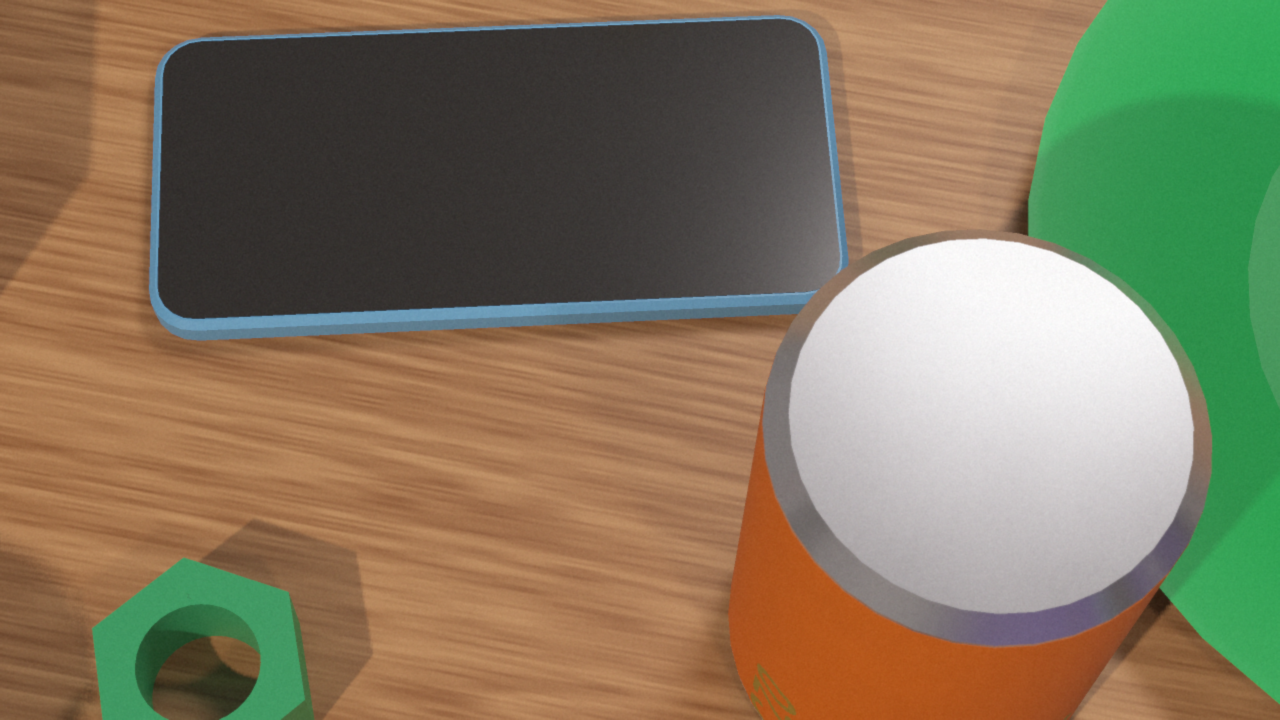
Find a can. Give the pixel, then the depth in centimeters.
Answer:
[962, 485], 38.3 centimeters

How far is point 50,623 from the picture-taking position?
1.592 ft

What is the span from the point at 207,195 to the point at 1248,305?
0.743ft

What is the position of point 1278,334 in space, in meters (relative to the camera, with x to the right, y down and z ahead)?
(0.137, -0.005, 0.513)

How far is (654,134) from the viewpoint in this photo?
52.5 centimetres

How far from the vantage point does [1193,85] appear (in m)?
0.529

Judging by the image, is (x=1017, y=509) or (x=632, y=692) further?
(x=632, y=692)

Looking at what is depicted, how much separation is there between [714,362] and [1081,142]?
0.304 feet

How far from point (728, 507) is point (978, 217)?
0.089 meters

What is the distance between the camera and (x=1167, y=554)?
38.2 centimetres

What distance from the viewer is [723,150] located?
52.4 cm

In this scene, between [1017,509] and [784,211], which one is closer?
[1017,509]

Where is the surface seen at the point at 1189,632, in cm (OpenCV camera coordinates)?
(11.3, 5.6, 48.9)

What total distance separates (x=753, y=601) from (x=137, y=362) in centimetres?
15.4

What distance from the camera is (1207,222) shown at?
0.520m

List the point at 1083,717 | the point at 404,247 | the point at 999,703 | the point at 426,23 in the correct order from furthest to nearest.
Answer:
the point at 426,23, the point at 404,247, the point at 1083,717, the point at 999,703

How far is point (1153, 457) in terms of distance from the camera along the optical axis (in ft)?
1.267

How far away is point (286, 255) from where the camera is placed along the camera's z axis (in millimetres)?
511
